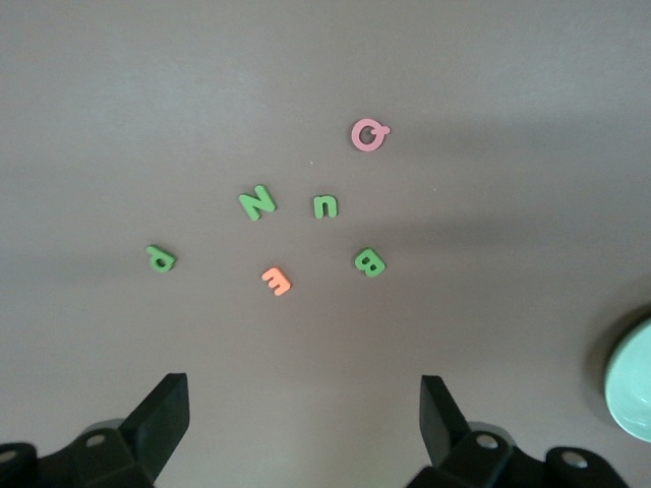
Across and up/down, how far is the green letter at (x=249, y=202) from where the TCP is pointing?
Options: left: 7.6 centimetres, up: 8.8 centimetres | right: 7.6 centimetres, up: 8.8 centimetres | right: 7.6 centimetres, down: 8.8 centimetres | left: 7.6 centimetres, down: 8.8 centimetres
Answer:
left: 7.6 centimetres, up: 8.8 centimetres
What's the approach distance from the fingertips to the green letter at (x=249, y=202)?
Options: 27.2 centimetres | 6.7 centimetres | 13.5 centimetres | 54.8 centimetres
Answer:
27.2 centimetres
